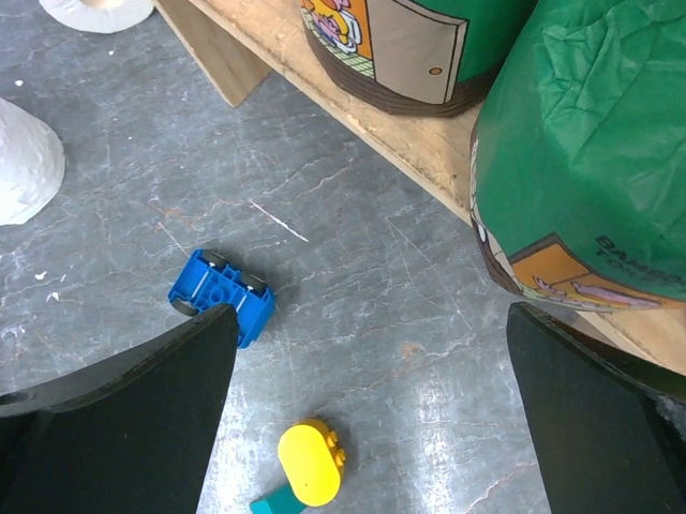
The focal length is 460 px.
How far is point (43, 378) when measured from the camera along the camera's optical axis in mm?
437

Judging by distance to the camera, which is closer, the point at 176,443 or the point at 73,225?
the point at 176,443

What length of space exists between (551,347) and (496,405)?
0.308 meters

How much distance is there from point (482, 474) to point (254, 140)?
0.365m

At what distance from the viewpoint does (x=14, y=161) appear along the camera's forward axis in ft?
1.358

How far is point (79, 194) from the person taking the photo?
463mm

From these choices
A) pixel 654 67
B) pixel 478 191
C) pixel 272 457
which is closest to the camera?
pixel 654 67

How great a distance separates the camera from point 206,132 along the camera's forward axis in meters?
0.459

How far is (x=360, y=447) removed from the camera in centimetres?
39.4

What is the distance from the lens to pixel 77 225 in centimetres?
45.8

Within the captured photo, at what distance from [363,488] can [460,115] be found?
0.319 meters

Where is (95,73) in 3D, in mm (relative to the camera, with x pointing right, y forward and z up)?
(-248, 484, 186)

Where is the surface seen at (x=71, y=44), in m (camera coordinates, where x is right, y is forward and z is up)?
(-0.278, 0.493, 0.218)

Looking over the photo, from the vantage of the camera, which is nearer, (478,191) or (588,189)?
(588,189)

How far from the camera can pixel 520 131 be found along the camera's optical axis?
4.40 inches

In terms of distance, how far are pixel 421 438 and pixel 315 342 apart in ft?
0.404

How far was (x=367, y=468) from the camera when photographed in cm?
39.0
